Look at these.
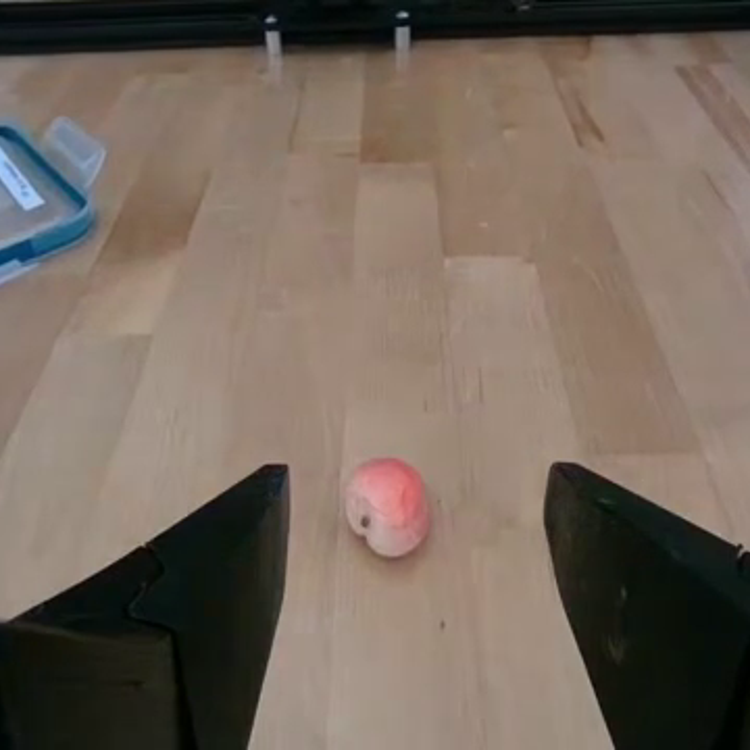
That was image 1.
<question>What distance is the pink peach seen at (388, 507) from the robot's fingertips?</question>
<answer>117 millimetres.</answer>
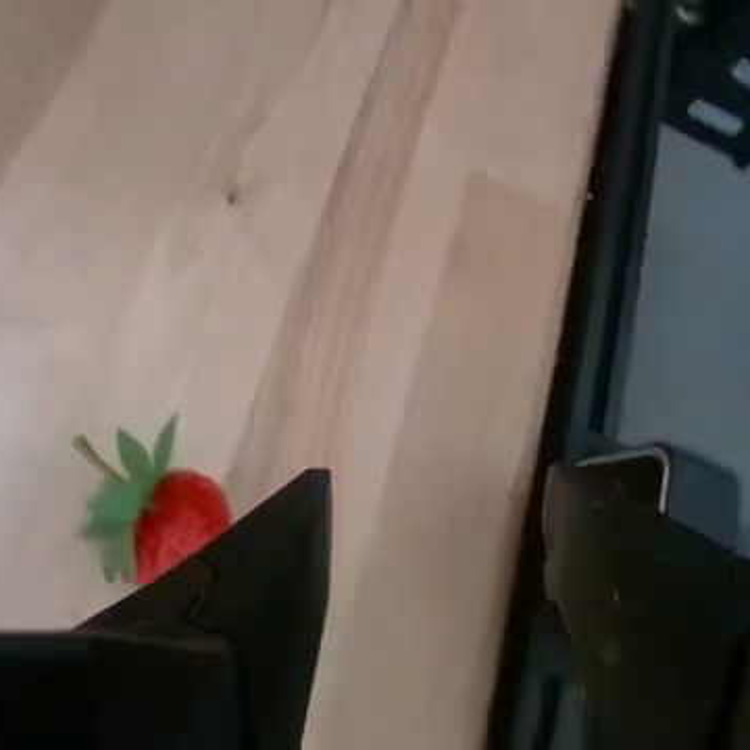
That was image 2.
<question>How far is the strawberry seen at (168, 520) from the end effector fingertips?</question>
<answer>74 millimetres.</answer>
